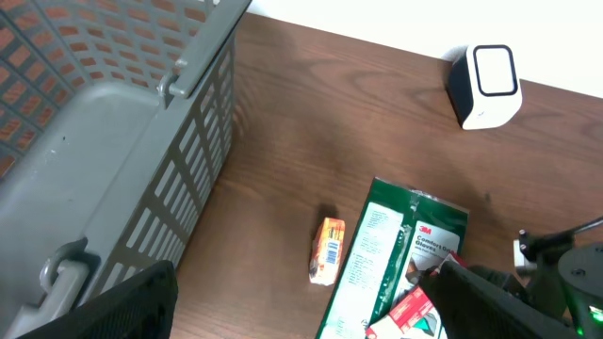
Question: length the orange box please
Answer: ~7.7 centimetres

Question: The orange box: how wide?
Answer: ~3.4 centimetres

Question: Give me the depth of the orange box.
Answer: ~36.1 centimetres

